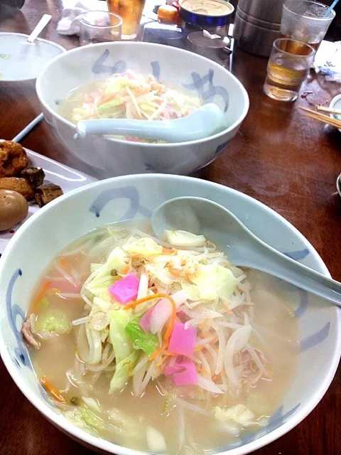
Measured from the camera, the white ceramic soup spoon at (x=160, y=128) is 59.3 centimeters away.
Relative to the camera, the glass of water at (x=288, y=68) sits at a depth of 79.6 centimeters.
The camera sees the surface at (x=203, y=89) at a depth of 73.3 centimeters.
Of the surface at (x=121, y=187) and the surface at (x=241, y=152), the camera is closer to the surface at (x=121, y=187).
